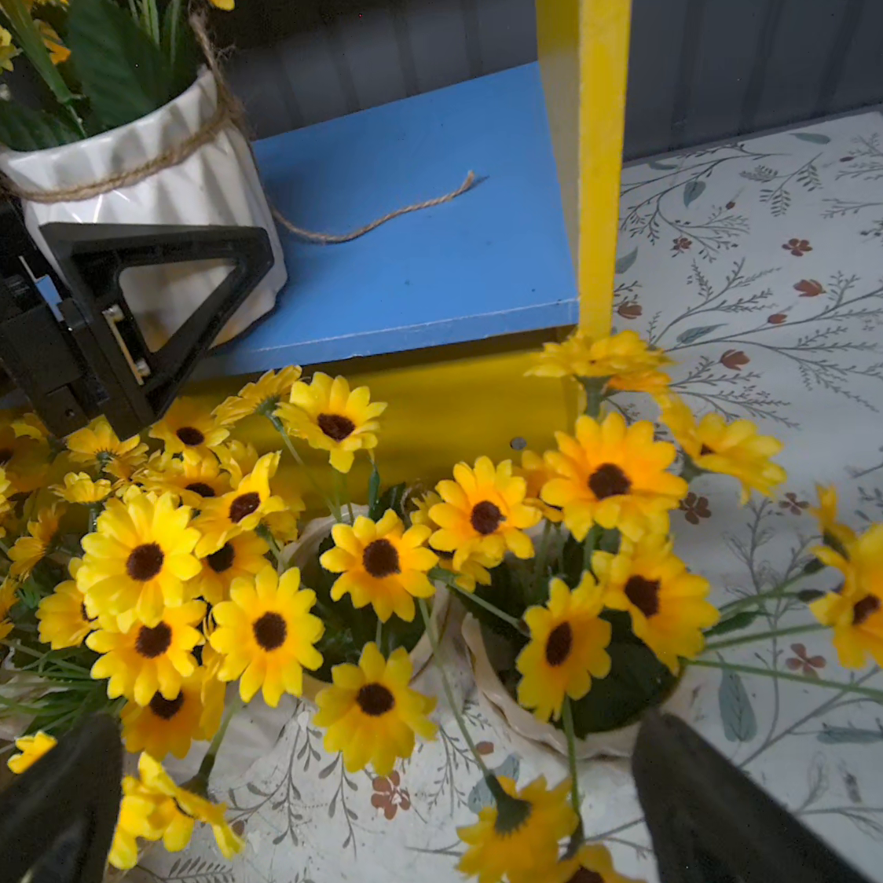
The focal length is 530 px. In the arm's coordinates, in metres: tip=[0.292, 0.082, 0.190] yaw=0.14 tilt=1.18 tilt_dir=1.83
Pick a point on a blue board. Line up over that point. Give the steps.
Blue board: pixel (459, 271)
Going straight down, the gripper lands at: (467, 817)
Offset right in the picture ≈ 0.021 m
Offset up in the picture ≈ 0.177 m
Picture right, in the arm's axes = (cos(yaw), sin(yaw)) = (cos(0.14), sin(0.14)) = (0.990, 0.140)
Picture up, in the arm's axes = (-sin(yaw), cos(yaw)) = (-0.140, 0.990)
Move = offset right * picture right + offset up * picture up = 0.021 * (0.990, 0.140) + 0.177 * (-0.140, 0.990) = (-0.004, 0.178) m
Goal = tip + move = (0.292, 0.082) + (-0.004, 0.178) = (0.288, 0.260) m
Distance to move = sqrt((-0.004)^2 + 0.178^2) = 0.178 m
Lined up to begin with (within 0.02 m)? 0.178 >= 0.02, so no
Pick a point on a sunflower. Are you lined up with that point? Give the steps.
Sunflower: pixel (611, 484)
Going straight down, the gripper lands at: (467, 817)
Offset right in the picture ≈ 0.055 m
Offset up in the picture ≈ 0.067 m
Picture right, in the arm's axes = (cos(yaw), sin(yaw)) = (cos(0.14), sin(0.14)) = (0.990, 0.140)
Picture up, in the arm's axes = (-sin(yaw), cos(yaw)) = (-0.140, 0.990)
Move = offset right * picture right + offset up * picture up = 0.055 * (0.990, 0.140) + 0.067 * (-0.140, 0.990) = (0.045, 0.074) m
Goal = tip + move = (0.292, 0.082) + (0.045, 0.074) = (0.337, 0.156) m
Distance to move = sqrt(0.045^2 + 0.074^2) = 0.087 m
Lined up (within 0.02 m)? 0.087 >= 0.02, so no
